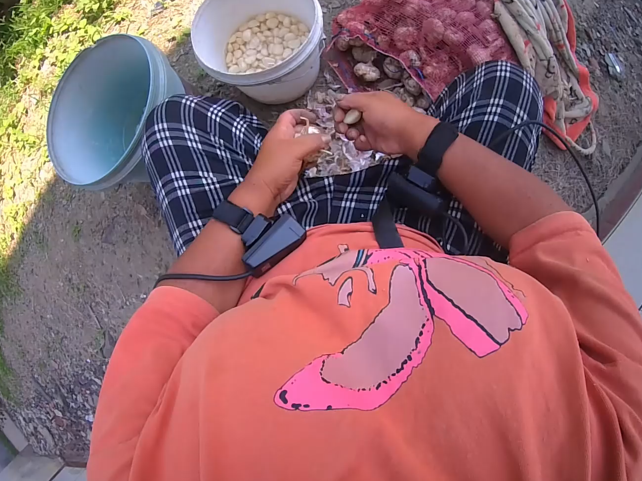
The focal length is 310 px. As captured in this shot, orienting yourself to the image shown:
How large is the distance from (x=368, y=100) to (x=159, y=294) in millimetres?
309

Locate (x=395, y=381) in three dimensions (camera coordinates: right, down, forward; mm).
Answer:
(48, 89, 174)

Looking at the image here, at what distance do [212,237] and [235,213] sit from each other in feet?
0.114

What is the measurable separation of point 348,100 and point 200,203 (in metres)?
0.217

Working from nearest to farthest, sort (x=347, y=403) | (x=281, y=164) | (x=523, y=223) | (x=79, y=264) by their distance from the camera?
(x=347, y=403)
(x=523, y=223)
(x=281, y=164)
(x=79, y=264)

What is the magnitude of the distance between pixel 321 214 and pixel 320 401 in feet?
0.926

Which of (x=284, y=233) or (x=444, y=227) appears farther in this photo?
(x=444, y=227)

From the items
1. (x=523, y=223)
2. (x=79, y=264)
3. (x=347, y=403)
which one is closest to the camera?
(x=347, y=403)

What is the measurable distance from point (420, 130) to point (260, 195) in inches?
7.41

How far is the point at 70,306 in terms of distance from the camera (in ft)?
2.786

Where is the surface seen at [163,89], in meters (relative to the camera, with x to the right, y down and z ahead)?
(-0.257, -0.250, 0.409)

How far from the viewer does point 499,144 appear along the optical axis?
30.6 centimetres

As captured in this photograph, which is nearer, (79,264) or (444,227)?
(444,227)

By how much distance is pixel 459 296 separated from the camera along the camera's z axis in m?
0.184

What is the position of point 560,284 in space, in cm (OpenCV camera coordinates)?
(19.8, 3.9, 19.2)

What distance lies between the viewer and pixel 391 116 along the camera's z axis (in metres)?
0.314

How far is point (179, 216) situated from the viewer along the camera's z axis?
344 millimetres

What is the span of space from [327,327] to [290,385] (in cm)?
6.0

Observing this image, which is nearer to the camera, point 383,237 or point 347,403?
point 347,403

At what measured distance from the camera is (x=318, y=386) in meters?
0.158

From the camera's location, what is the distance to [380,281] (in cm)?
21.5

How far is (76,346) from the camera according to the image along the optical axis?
0.870m

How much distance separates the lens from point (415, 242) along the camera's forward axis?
31.0cm
